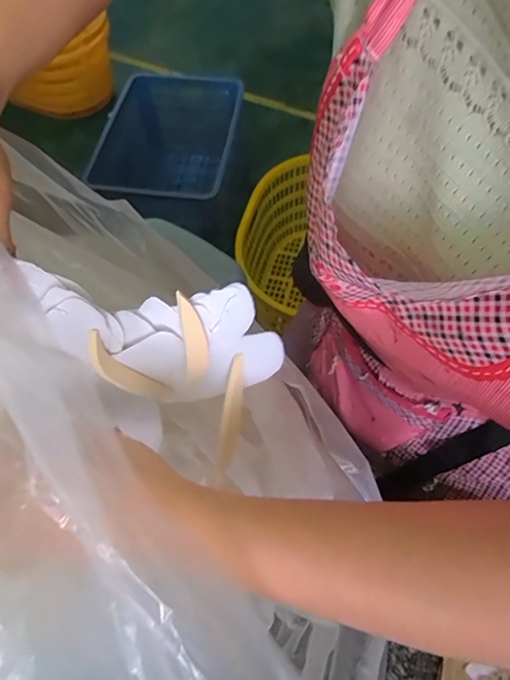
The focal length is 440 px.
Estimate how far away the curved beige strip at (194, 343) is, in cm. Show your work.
Endpoints: (179, 291), (190, 383)
Real size ≈ 5.3 cm
Apparent size = √((190 − 179)² + (383 − 291)²) = 93 px
Distance from the camera = focal length × real size ÷ apparent size = 440 × 5.3 ÷ 93 = 25.1 cm
